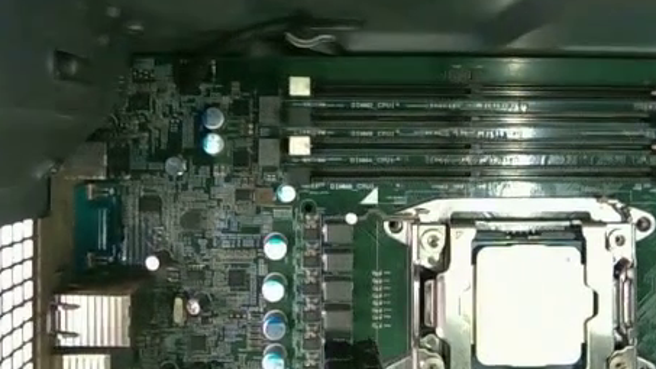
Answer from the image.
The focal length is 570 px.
How wide is the chip at 532,303, so I know how far to open the claw?
roughly 4.4 cm
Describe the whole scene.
A green circuit board fills most of the view, with a shiny square processor held in a metal frame at the lower right and long memory slots running across the top right. Small components and round capacitors are spread over the left half, with metal-cased ports and a blue connector along the left edge. Dark, blurry shapes cover the top and upper left of the view.
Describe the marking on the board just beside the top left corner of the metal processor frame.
A small white triangle
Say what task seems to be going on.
Someone or something seems to be working on the inside of a computer, perhaps assembling or servicing its motherboard.
